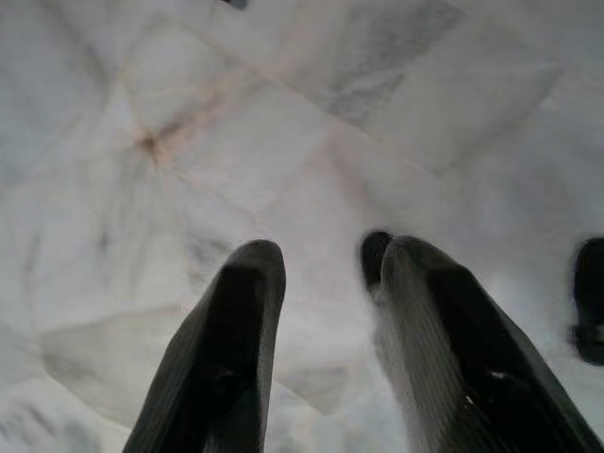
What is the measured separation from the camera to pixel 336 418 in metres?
0.691

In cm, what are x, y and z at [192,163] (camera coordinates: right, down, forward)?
(-20.7, -11.8, 72.2)

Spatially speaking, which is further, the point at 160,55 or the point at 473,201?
the point at 160,55

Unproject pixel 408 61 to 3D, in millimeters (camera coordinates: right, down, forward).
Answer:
(178, -279, 645)

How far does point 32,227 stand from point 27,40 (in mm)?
414

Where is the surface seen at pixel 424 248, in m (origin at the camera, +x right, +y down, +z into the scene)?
(0.028, 0.005, 0.090)

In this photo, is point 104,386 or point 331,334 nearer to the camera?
point 331,334

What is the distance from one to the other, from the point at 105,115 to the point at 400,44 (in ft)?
1.970

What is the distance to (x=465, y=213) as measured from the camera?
0.634m

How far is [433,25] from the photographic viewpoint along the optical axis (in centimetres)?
63.8

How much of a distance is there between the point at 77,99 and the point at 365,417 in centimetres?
86.3

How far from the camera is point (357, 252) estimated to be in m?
0.670

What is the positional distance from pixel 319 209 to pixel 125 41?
54.4cm

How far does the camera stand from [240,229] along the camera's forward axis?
707 mm

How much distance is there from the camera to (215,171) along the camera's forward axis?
2.334 ft

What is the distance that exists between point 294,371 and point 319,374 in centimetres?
4.5

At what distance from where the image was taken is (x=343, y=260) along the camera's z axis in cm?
67.4

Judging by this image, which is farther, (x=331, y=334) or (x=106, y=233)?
(x=106, y=233)

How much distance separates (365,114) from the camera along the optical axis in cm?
66.0

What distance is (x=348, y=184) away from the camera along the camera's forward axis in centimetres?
66.9

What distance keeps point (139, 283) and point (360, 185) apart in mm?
479
